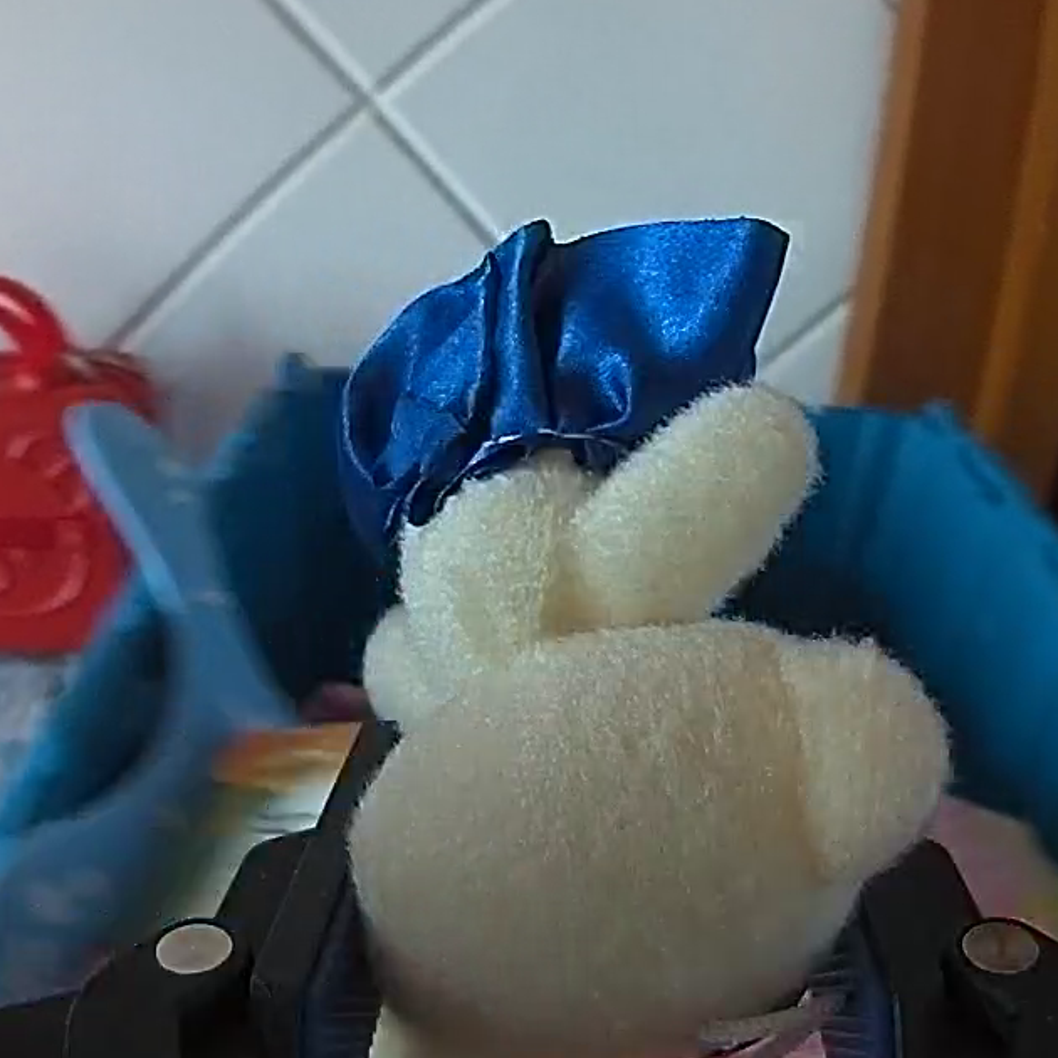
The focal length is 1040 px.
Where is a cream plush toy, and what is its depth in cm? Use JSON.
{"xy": [632, 805], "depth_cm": 8.0}
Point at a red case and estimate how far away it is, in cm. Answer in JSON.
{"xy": [7, 548], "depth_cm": 70.5}
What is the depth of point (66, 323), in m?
0.84
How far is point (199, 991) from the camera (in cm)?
7.0
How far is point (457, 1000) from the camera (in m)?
0.08
